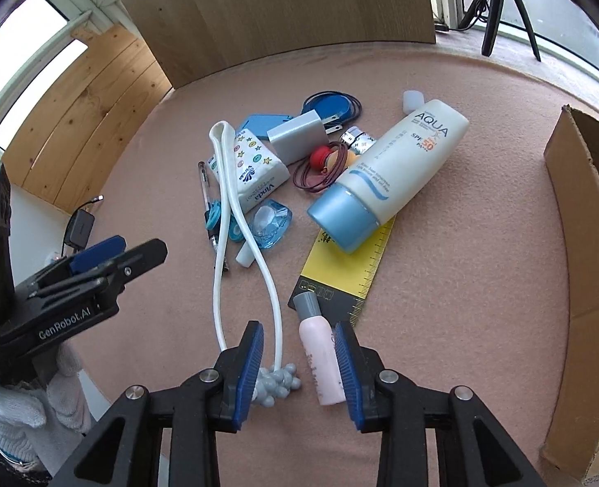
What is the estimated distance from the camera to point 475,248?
14.3 cm

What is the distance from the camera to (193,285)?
0.689ft

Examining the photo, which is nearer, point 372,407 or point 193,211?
point 372,407

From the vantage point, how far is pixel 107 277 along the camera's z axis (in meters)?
0.112

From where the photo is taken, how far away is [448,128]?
142 millimetres

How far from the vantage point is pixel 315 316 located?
0.148 m

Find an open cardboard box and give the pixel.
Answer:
(584, 265)

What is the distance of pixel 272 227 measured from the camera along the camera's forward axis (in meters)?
0.187

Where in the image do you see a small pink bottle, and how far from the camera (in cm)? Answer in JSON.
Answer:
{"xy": [320, 354], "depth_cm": 13.5}

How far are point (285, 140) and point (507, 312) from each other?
20.9 cm

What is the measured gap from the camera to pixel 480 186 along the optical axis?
15.7 cm

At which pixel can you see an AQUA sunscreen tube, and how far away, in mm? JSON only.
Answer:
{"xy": [387, 183], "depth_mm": 147}

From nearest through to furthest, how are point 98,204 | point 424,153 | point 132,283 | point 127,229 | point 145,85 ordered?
point 424,153 → point 132,283 → point 127,229 → point 98,204 → point 145,85

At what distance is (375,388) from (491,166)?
19.7 cm

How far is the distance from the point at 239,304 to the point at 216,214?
0.077m

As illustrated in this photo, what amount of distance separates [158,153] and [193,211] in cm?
18.3

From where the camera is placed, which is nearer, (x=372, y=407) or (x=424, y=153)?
(x=372, y=407)

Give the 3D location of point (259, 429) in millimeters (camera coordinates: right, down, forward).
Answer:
(-29, 130, 142)

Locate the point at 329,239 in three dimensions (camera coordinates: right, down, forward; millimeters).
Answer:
(21, -3, 181)

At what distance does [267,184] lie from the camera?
0.679ft
